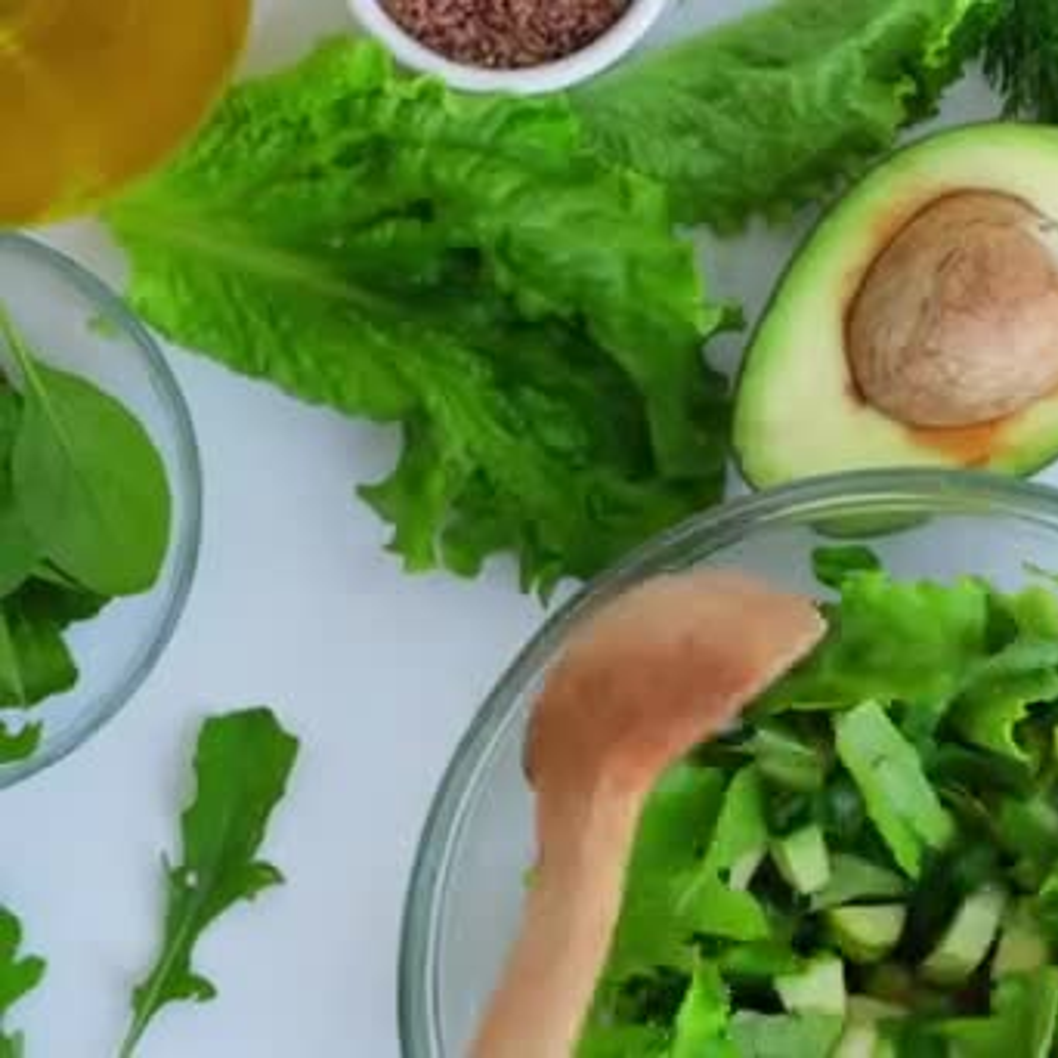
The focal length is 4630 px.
[request] To pick up the curly lettuce leaf at (x=447, y=307), how wide is it across?
[reply] 3.7 inches.
